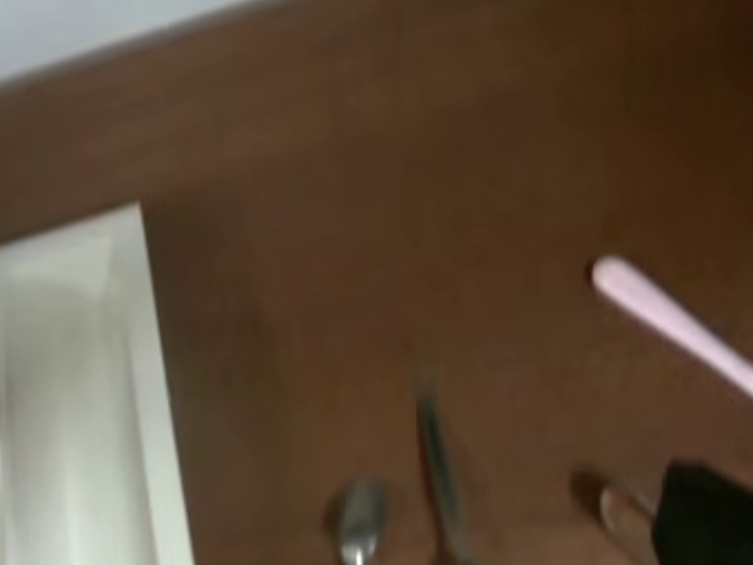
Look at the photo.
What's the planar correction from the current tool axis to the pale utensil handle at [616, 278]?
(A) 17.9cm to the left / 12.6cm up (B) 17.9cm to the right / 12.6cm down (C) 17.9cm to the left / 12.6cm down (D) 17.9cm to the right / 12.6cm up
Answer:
B
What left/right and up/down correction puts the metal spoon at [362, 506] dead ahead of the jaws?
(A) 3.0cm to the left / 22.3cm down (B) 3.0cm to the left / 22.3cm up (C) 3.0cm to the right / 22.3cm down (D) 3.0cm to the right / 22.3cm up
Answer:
C
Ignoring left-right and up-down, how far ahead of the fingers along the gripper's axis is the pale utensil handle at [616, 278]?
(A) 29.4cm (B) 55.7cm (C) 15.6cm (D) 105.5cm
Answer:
A
